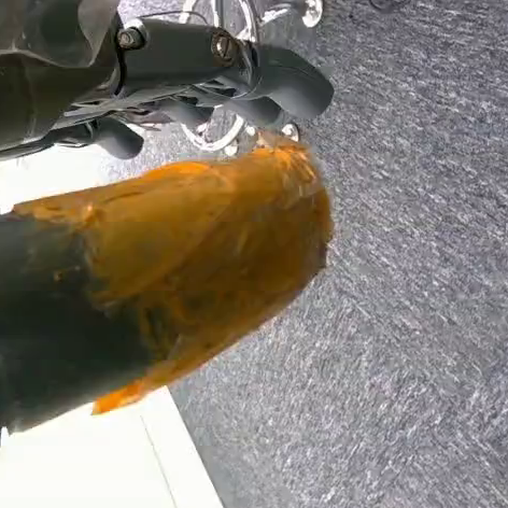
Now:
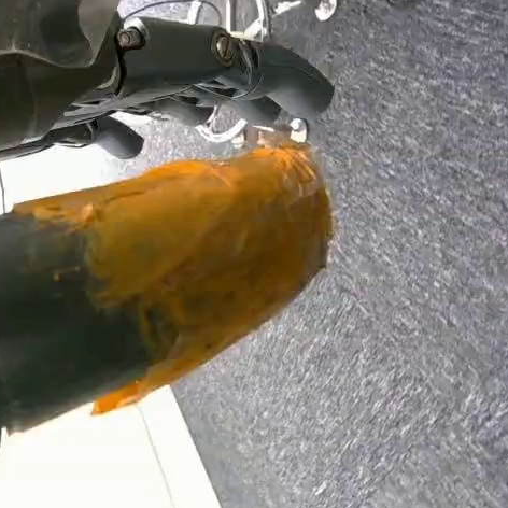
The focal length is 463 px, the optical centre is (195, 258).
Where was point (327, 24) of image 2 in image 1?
[314, 30]
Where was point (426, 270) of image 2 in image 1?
[424, 269]
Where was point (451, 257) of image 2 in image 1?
[448, 255]
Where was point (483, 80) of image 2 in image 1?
[471, 78]
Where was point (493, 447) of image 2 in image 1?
[500, 444]
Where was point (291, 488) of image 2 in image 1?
[299, 496]
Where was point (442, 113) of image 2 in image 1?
[432, 113]
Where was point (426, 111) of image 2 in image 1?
[416, 111]
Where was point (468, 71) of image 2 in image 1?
[456, 70]
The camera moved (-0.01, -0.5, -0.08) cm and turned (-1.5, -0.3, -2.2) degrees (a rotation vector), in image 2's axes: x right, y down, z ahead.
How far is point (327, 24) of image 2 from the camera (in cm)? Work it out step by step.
In image 1: (314, 30)
Lens distortion: small
Without the rotation = (314, 30) rotated by (1.5, 0.3, 2.2) degrees = (327, 19)
Shift in y = 19 − 24 = -5 px, too small to triangulate
Depth ≈ 72.3 cm
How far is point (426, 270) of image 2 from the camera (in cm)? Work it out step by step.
In image 1: (424, 269)
Lens distortion: small
Without the rotation = (424, 269) rotated by (1.5, 0.3, 2.2) degrees = (427, 266)
Shift in y = 266 − 270 = -4 px, too small to triangulate
Depth ≈ 60.6 cm
